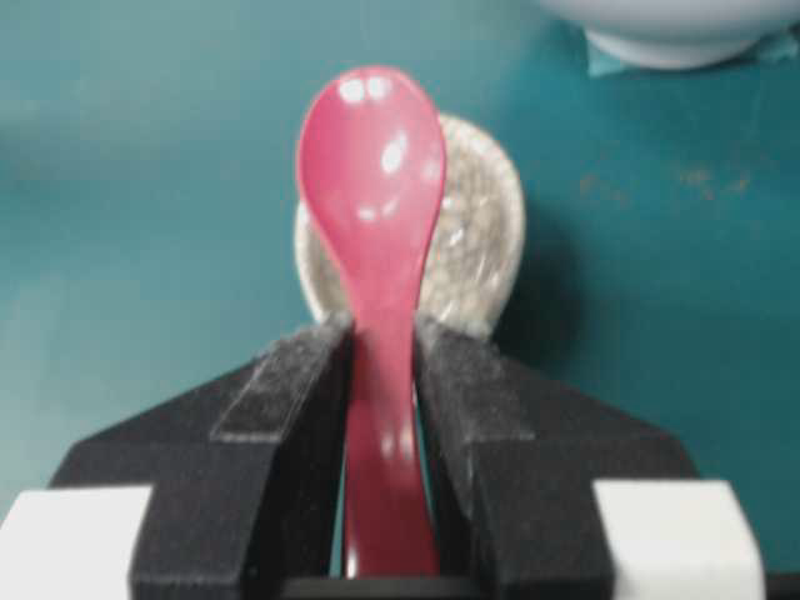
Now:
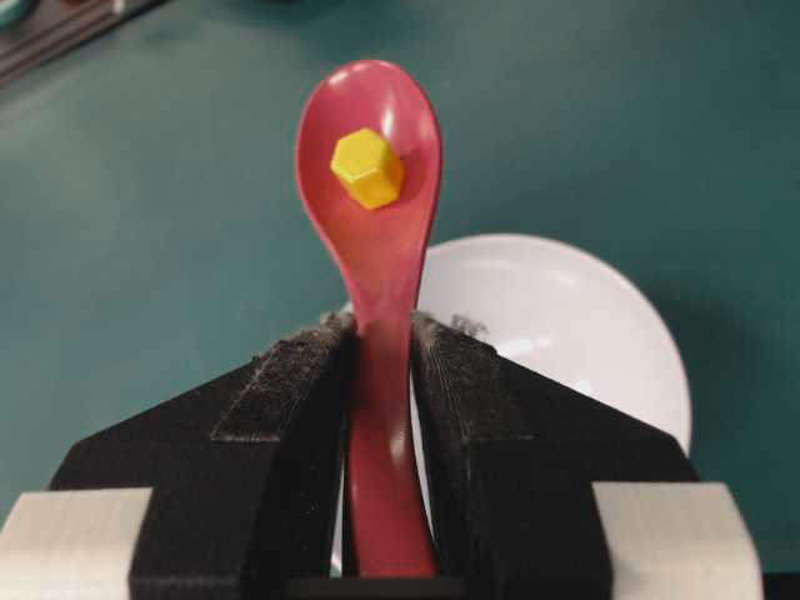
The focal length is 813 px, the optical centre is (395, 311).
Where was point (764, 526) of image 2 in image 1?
out of view
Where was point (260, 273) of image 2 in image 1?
out of view
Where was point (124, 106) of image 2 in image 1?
out of view
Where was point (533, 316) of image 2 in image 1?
out of view
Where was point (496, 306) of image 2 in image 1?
out of view
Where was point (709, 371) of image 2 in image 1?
out of view
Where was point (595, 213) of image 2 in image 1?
out of view
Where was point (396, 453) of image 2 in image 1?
moved
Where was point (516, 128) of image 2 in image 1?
out of view
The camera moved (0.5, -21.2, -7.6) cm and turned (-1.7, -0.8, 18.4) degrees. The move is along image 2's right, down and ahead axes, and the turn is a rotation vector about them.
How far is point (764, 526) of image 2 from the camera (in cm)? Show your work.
Match in image 1: out of view, so can't triangulate
Depth ≈ 30.9 cm
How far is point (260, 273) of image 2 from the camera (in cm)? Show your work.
Match in image 1: out of view, so can't triangulate
Depth ≈ 46.1 cm
